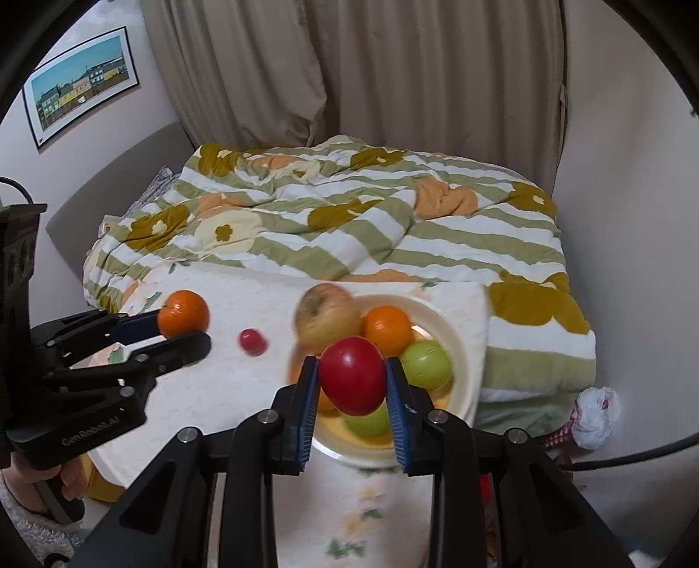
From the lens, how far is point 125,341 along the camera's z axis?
131 millimetres

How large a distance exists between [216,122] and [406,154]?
1168 millimetres

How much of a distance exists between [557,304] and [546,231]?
1.218 ft

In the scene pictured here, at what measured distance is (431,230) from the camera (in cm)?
72.8

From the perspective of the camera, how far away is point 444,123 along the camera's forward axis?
3.295 feet

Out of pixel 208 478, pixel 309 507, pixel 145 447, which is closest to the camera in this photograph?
pixel 208 478

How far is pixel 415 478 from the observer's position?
0.21 metres

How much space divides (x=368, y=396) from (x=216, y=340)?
31.8 centimetres

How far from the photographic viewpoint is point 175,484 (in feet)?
0.15

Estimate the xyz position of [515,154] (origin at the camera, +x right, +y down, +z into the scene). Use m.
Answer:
(0.811, -0.707, 0.995)

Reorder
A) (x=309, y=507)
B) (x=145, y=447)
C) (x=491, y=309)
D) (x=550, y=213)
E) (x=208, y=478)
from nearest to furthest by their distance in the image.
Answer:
1. (x=208, y=478)
2. (x=309, y=507)
3. (x=145, y=447)
4. (x=491, y=309)
5. (x=550, y=213)

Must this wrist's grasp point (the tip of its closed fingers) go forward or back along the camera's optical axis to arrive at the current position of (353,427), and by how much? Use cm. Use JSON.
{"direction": "forward", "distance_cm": 9.1}

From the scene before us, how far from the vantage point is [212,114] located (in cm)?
117.9

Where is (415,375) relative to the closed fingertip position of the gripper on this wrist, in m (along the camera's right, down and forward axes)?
(0.060, 0.036, 0.110)

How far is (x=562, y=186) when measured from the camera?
796 millimetres

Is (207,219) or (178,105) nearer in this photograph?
(207,219)

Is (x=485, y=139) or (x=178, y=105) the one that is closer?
(x=485, y=139)

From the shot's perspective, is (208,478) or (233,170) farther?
(233,170)

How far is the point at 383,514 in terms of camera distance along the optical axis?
0.19 meters

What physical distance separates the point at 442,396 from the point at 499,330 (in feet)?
0.80

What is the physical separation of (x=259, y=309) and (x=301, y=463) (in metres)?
0.33

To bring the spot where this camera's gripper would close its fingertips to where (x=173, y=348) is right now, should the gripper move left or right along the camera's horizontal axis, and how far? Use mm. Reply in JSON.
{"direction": "left", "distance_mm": 98}

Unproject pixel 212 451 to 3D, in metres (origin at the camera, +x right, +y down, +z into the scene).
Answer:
(-0.042, 0.047, 0.064)

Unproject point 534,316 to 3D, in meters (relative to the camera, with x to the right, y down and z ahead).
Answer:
(0.331, 0.033, 0.401)

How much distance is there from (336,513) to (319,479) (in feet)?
0.14

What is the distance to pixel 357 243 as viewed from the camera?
0.63 meters

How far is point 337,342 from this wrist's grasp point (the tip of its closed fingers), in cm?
2.4
